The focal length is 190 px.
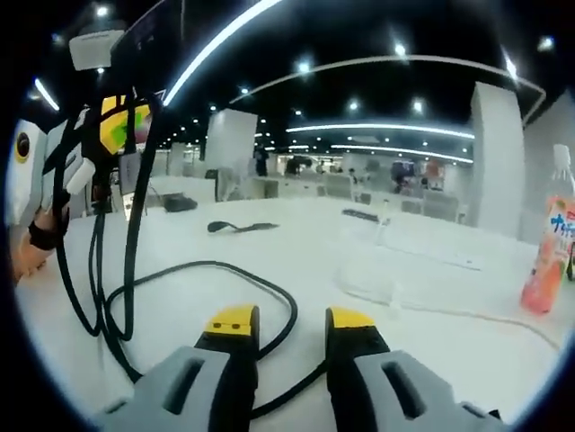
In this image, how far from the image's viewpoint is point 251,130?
13.920 feet

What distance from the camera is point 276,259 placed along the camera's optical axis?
0.23m

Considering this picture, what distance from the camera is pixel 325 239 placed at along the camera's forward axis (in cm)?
32.3

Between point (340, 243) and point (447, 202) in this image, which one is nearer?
point (340, 243)

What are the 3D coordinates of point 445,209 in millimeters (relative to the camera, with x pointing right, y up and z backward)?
(1514, 75, -1544)

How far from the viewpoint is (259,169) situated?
4335mm

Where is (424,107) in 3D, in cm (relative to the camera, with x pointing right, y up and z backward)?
(265.2, 230.1, -287.2)

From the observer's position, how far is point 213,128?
13.051 ft

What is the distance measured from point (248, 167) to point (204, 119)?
6.350 feet

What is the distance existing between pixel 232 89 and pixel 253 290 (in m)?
4.49

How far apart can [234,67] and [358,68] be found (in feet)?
7.28

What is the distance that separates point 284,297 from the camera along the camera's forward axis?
6.20 inches

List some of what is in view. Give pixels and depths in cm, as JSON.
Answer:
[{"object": "white desktop", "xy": [296, 260], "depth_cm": 23.5}]

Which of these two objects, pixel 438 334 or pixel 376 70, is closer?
pixel 438 334

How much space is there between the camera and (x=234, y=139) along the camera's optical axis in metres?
4.09

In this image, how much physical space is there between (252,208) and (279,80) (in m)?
3.52

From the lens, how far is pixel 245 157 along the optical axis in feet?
13.96

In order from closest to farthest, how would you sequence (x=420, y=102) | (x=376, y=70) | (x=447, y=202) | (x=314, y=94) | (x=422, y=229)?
(x=422, y=229)
(x=447, y=202)
(x=376, y=70)
(x=420, y=102)
(x=314, y=94)
